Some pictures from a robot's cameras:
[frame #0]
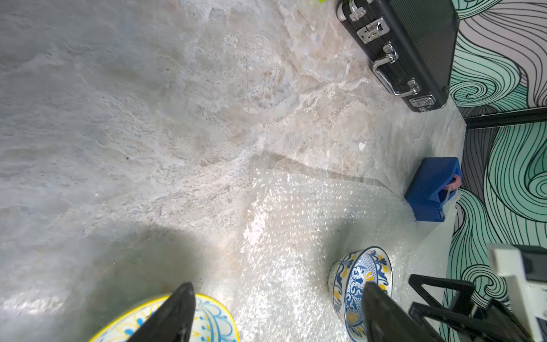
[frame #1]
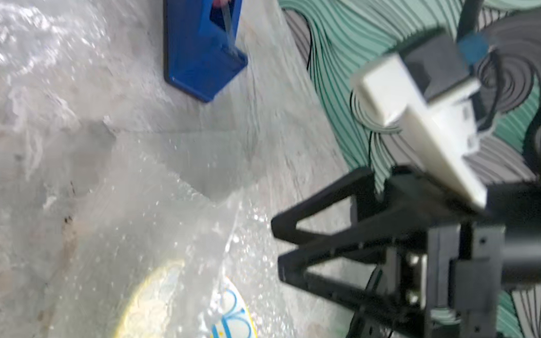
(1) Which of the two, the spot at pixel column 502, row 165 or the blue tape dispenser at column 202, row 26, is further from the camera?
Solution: the spot at pixel column 502, row 165
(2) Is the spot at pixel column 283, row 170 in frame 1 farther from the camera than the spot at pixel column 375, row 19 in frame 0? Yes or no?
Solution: yes
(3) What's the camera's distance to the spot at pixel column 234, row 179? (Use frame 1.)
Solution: about 0.382 m
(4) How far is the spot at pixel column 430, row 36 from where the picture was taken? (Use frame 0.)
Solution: about 0.358 m
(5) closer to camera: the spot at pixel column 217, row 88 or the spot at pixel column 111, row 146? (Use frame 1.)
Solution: the spot at pixel column 111, row 146
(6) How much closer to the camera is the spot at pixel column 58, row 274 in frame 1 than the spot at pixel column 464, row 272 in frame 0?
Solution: 0.452 m
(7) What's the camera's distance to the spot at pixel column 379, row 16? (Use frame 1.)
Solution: about 0.659 m
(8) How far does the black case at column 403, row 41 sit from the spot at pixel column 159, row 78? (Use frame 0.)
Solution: about 0.343 m
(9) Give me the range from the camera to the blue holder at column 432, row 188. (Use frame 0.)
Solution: about 0.438 m
